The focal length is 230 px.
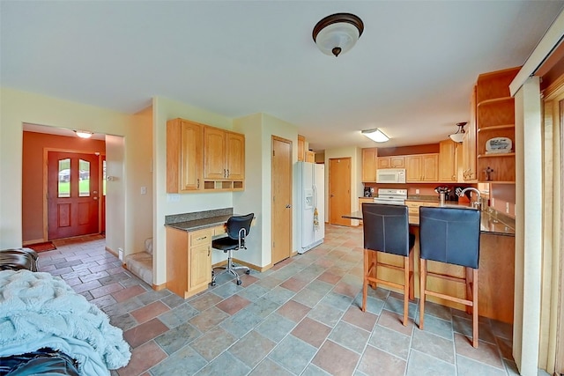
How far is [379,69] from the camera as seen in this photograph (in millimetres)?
2168

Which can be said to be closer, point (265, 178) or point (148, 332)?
point (148, 332)

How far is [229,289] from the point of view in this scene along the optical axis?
9.59 feet

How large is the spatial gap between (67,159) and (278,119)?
5214 millimetres

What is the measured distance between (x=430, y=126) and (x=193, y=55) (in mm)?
4320

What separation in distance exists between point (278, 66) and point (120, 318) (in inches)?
115

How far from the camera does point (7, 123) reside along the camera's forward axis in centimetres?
255

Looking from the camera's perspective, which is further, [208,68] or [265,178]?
[265,178]

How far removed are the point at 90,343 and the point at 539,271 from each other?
2.75 metres

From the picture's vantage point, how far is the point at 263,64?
2080mm

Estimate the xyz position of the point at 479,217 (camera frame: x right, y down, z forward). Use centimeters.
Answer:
(168, 25, 193)

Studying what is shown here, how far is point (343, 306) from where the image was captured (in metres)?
2.53

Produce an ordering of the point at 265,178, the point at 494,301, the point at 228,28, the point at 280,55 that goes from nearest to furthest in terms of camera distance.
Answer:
1. the point at 228,28
2. the point at 280,55
3. the point at 494,301
4. the point at 265,178

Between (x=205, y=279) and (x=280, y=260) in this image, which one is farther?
(x=280, y=260)

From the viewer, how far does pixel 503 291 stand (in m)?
2.23

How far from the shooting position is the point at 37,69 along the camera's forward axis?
2.14 metres

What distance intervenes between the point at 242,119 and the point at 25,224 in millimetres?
5199

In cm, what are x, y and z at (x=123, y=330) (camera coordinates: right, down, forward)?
(-146, 132, 210)

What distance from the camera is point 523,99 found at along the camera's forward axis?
164 centimetres

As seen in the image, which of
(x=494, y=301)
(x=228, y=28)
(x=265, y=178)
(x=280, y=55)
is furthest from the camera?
(x=265, y=178)

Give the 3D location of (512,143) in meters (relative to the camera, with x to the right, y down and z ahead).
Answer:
(2.23, -0.43, 2.20)

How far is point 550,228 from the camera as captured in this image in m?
1.63

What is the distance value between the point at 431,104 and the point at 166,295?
4.29 m
